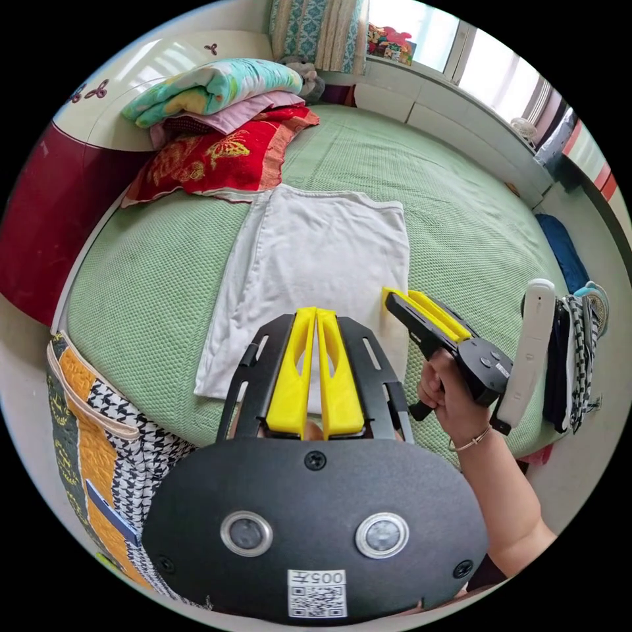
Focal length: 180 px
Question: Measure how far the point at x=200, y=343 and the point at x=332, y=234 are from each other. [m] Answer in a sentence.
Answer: I get 0.272 m.

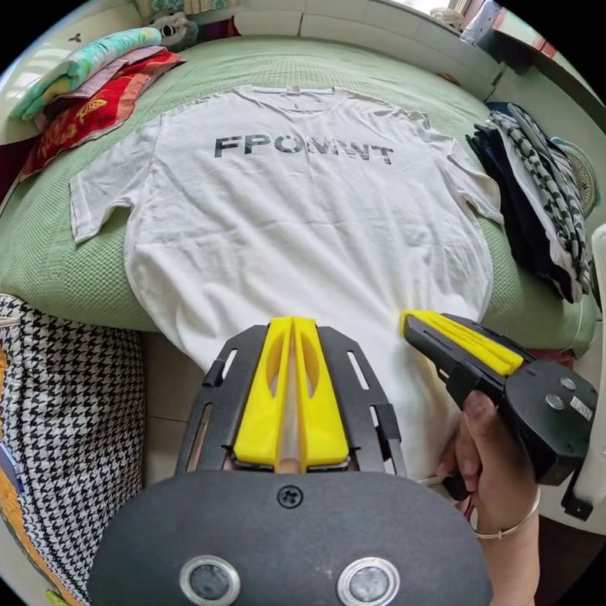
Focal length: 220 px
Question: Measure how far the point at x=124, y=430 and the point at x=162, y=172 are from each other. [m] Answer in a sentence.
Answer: I get 0.660 m.

